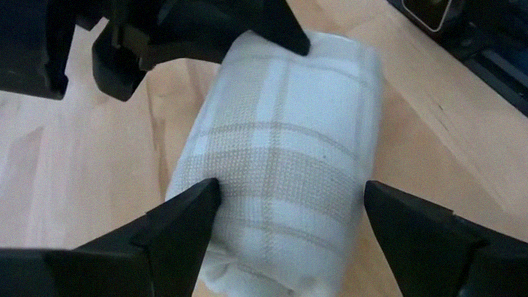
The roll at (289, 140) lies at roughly 109 mm from the camera.
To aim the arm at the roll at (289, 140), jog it 1 mm to the left and 22 mm up.
